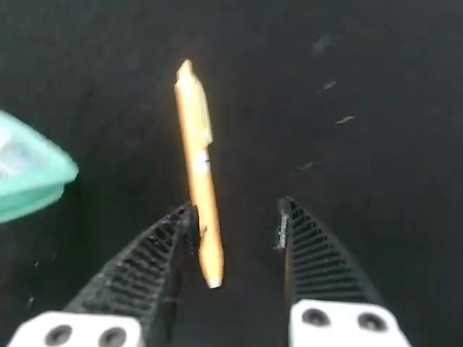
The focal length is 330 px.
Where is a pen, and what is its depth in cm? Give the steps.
Position in the image: (197, 174)
Opposite edges: (186, 60), (218, 286)
Span in pixels = sqrt((218 - 186)^2 + (286 - 60)^2) = 228 px
Actual span: about 15.0 cm
Distance = focal length * actual span / span in pixels = 330 * 15.0 / 228 = 21.7 cm
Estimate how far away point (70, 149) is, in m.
0.205
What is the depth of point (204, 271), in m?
0.196
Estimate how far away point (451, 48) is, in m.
0.257
